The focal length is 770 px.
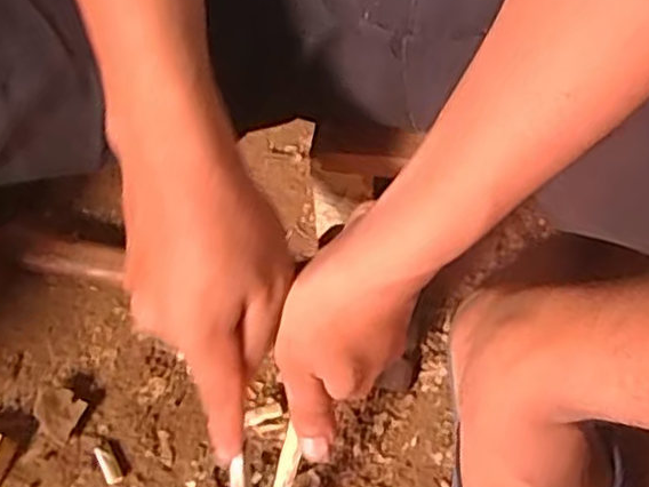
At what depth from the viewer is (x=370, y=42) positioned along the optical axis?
0.343m

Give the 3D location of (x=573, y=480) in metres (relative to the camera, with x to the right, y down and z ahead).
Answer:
(0.127, 0.121, 0.382)

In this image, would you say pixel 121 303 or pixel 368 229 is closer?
pixel 368 229

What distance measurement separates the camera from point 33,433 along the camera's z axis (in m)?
0.465

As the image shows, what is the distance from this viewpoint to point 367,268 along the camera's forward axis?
32.0 cm

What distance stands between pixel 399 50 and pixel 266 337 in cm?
13.9

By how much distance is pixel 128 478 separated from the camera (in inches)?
17.71

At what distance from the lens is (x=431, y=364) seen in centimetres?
49.1

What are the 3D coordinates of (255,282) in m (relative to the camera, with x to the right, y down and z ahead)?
(-0.030, 0.018, 0.331)

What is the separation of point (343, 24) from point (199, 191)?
0.101 m

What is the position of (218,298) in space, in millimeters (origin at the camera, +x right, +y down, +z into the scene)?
(-45, 24, 327)

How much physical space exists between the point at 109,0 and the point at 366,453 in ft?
0.967

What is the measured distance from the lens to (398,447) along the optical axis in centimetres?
46.6

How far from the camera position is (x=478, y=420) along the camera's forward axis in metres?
0.386

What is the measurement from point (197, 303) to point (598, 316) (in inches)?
6.72

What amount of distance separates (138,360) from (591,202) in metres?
0.321

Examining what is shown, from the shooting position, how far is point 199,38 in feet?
1.014

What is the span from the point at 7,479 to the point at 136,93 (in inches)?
10.44

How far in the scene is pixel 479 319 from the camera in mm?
432

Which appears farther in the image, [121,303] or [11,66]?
[121,303]
